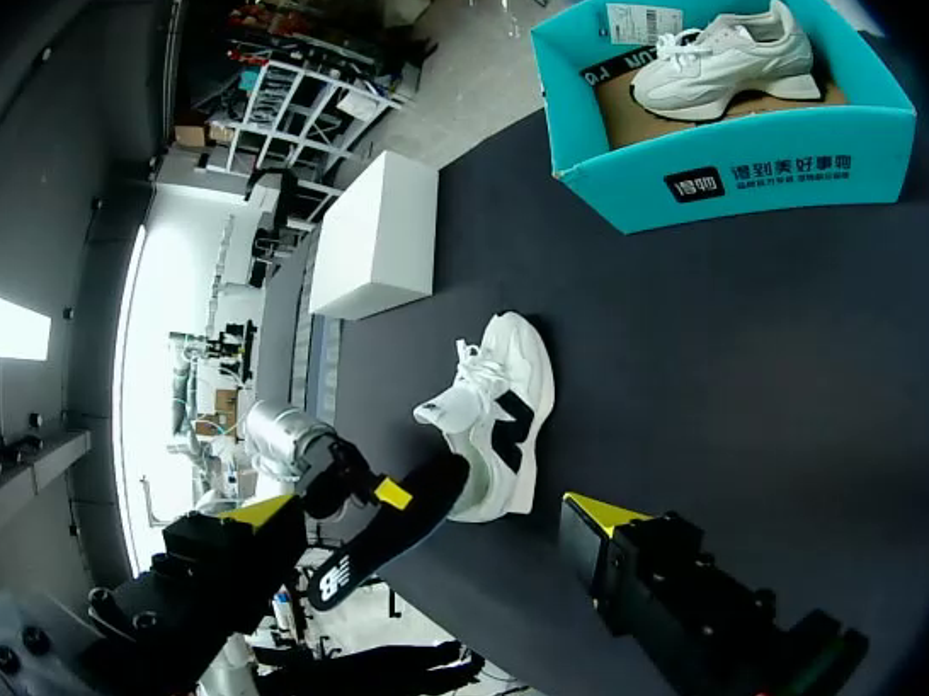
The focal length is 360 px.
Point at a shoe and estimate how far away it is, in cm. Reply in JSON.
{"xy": [494, 410], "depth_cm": 44.1}
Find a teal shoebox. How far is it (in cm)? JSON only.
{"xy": [664, 181], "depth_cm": 25.2}
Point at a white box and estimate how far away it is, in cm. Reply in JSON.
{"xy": [376, 247], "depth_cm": 62.8}
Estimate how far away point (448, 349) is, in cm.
65.6
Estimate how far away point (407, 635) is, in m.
2.059
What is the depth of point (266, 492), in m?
0.556
